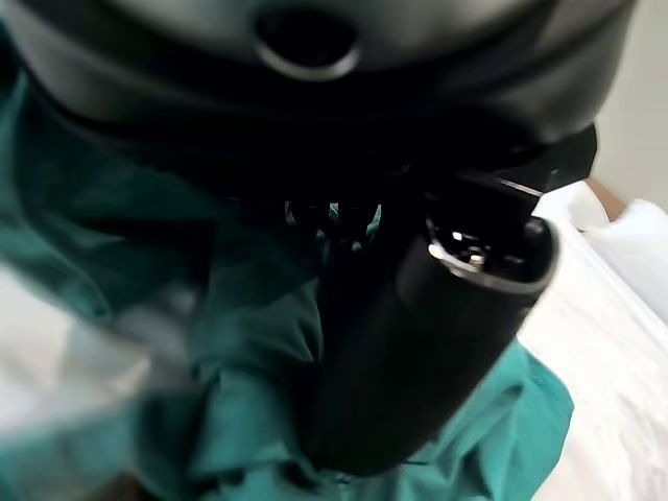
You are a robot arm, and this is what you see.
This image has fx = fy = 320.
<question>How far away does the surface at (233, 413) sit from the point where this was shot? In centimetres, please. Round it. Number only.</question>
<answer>9</answer>
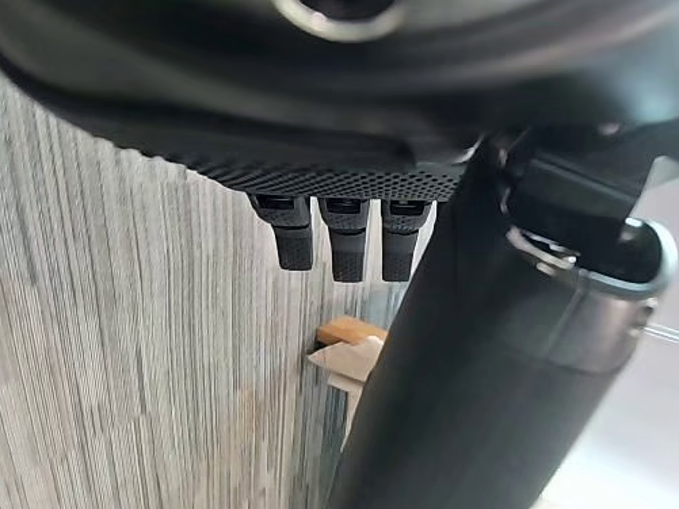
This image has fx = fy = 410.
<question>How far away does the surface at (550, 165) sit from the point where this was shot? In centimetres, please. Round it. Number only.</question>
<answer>6</answer>
